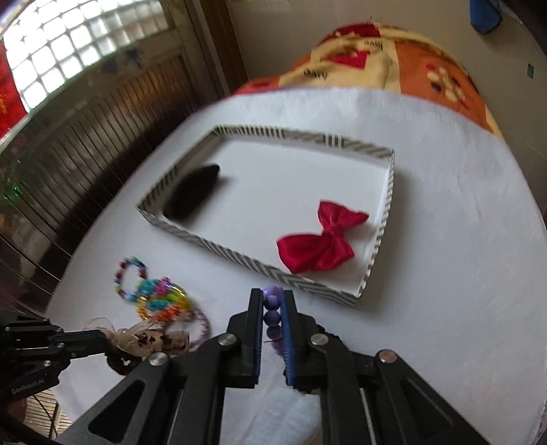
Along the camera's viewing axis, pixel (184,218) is 12.2 in out.
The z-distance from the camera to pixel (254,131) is 14.9 in.
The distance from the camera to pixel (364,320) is 7.3 in.
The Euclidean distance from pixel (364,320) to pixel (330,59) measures 21.1 in.
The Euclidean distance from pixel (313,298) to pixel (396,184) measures 8.1 in.
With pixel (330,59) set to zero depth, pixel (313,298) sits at -8.0 in.
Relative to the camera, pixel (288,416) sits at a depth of 4.6 in.
